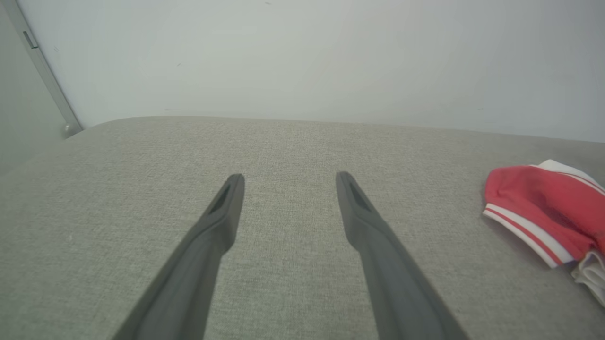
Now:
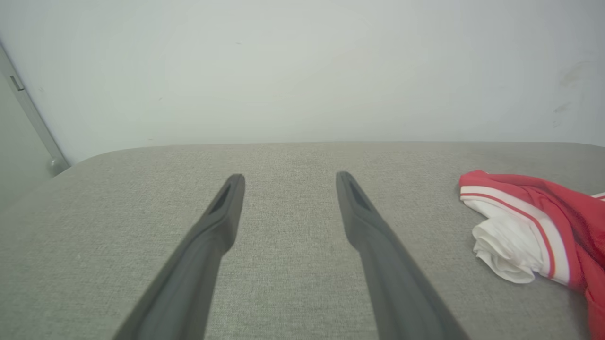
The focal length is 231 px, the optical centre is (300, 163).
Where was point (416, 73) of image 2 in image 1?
[471, 52]
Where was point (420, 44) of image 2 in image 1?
[481, 16]
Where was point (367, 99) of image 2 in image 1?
[410, 79]
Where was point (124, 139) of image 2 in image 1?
[140, 107]
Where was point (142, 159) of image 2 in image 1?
[155, 128]
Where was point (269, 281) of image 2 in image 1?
[304, 296]
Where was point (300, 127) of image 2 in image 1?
[330, 106]
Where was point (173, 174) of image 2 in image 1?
[188, 147]
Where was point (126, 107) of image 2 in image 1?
[143, 73]
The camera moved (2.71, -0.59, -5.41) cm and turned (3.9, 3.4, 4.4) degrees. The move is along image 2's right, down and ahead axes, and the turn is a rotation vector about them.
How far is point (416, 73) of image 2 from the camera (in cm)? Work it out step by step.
In image 1: (471, 52)
Lens distortion: too large to triangulate
Depth by eye ≈ 54.3 cm
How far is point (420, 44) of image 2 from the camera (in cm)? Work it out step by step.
In image 1: (481, 16)
Lens distortion: too large to triangulate
Depth by eye ≈ 50.9 cm
